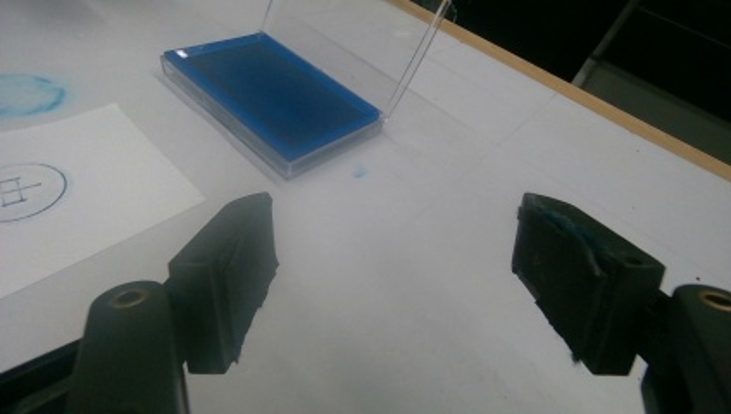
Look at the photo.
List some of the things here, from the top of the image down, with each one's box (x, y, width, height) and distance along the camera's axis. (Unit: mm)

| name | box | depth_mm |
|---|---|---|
| blue ink pad | [162, 33, 221, 145] | 239 |
| white paper | [0, 105, 203, 193] | 184 |

